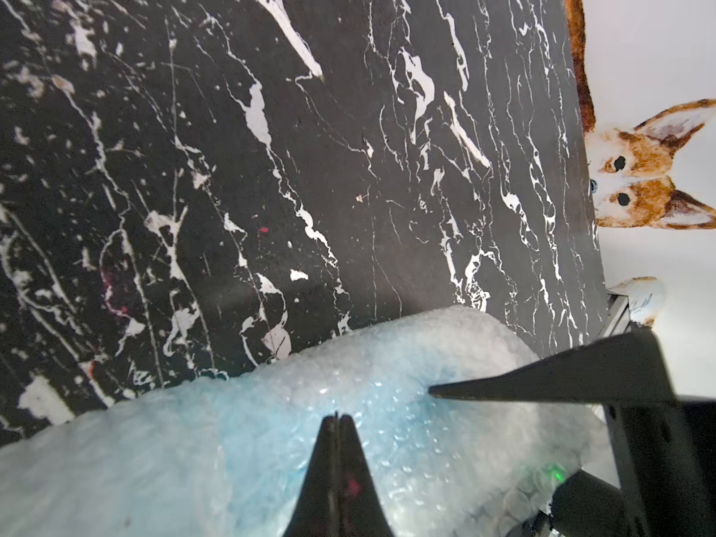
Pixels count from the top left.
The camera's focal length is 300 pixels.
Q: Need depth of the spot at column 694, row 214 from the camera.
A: roughly 40.2 centimeters
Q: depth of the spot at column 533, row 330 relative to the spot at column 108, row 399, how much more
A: roughly 20.8 centimeters
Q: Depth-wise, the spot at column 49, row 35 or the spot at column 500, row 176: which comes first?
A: the spot at column 49, row 35
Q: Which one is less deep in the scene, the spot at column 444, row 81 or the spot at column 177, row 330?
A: the spot at column 177, row 330
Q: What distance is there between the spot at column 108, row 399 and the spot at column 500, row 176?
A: roughly 30.3 centimeters
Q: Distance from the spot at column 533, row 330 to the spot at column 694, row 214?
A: roughly 27.8 centimeters
